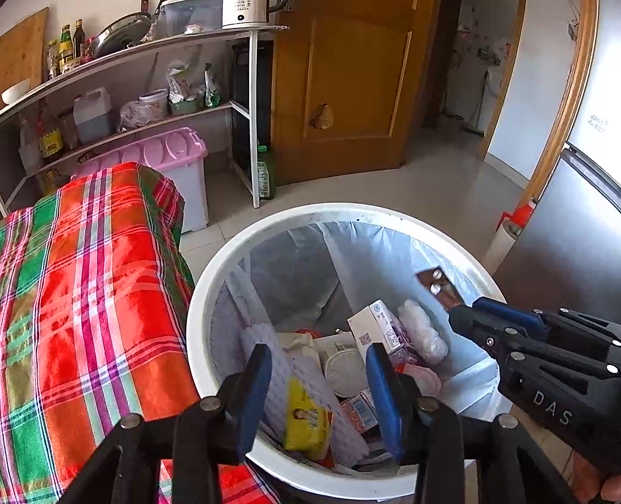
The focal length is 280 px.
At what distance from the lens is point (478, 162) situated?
195.7cm

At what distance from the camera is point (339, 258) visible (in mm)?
284

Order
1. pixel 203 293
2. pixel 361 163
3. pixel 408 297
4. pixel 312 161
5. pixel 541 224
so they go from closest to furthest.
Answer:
1. pixel 203 293
2. pixel 408 297
3. pixel 541 224
4. pixel 312 161
5. pixel 361 163

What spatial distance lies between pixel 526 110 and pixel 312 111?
179.1 cm

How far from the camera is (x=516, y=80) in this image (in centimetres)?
140.9

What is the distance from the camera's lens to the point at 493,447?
50 millimetres

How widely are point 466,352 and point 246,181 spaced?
112.3 centimetres

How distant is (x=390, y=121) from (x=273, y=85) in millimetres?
648

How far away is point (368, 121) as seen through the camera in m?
1.235

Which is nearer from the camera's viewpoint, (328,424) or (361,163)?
(328,424)

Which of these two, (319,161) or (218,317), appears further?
(319,161)

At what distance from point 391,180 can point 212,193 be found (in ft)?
3.010

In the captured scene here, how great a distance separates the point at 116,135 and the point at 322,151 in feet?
2.994

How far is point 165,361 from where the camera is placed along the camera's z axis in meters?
0.142

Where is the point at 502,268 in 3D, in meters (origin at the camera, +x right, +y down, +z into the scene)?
(0.492, 0.030, 0.589)

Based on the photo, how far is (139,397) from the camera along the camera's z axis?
0.403 feet

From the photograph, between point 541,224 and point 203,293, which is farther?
point 541,224

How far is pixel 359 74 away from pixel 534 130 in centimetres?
160.4

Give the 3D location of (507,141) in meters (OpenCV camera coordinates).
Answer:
(1.605, -0.961, 1.738)

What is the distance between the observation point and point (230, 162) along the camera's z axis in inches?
51.90

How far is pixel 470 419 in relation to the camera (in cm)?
6.4

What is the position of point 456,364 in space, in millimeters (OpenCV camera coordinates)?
(129, 97, 206)

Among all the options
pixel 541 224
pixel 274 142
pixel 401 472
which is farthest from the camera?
pixel 274 142
